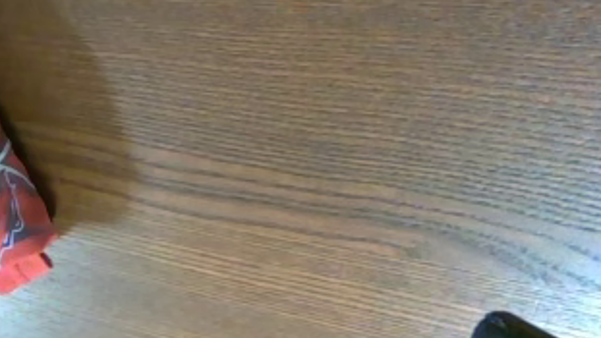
- distance from camera to the surface at (580, 292) (cm): 25.2
- depth to the surface at (358, 47) (cm): 23.8
- camera-to-surface at (10, 188) distance (cm): 26.5
